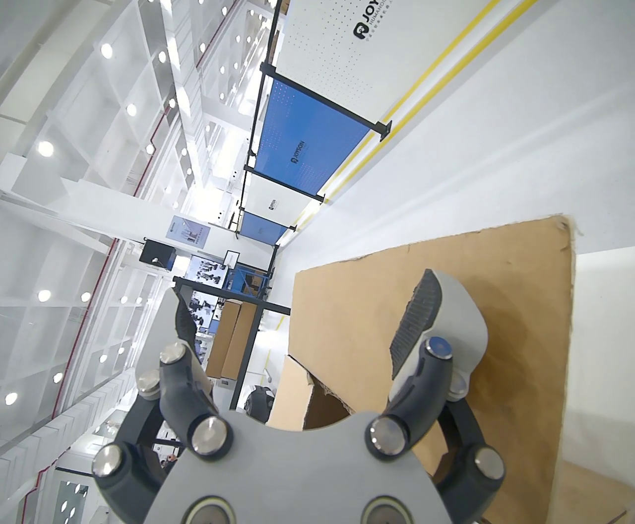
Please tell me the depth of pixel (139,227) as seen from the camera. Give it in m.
approx. 3.12 m
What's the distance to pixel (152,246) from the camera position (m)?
approx. 3.17 m
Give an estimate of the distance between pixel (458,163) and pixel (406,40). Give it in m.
approx. 0.96 m
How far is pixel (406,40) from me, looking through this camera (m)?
approx. 1.40 m
